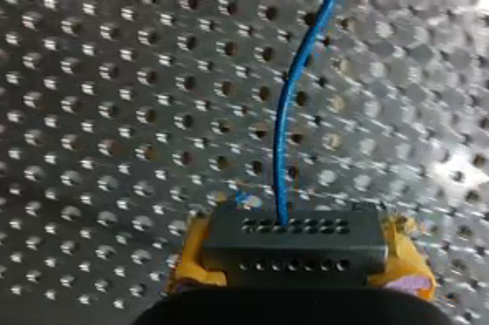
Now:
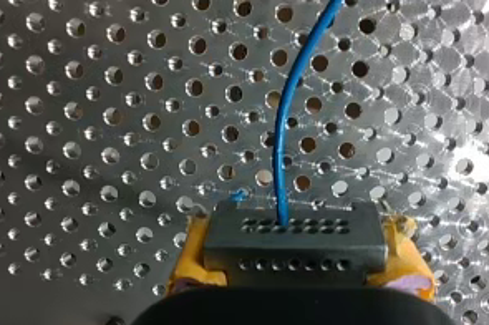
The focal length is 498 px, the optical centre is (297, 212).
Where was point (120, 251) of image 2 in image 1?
[84, 267]
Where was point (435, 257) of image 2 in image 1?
hidden
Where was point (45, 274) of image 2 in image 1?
[14, 290]
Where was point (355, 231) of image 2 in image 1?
on the gripper
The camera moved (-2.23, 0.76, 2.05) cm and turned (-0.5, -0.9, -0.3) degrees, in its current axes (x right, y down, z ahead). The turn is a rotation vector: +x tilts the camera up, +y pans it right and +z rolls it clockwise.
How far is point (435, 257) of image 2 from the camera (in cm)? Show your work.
Same point in image 1: hidden, so can't triangulate
Depth by eye ≈ 27.5 cm
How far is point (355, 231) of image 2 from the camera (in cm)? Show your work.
Same point in image 1: it moves with the camera, so can't triangulate
Depth by eye ≈ 12.4 cm
